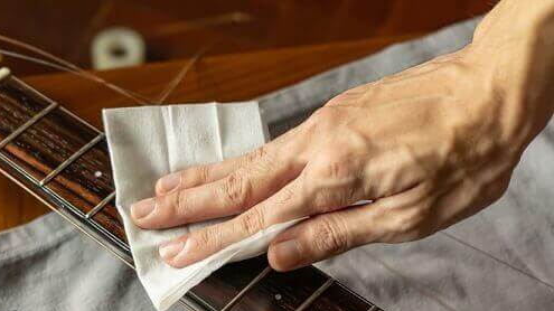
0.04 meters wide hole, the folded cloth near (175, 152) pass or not No
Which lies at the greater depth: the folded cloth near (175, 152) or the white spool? white spool
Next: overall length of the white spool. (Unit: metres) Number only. 0.043
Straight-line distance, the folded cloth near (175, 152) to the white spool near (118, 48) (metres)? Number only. 0.370
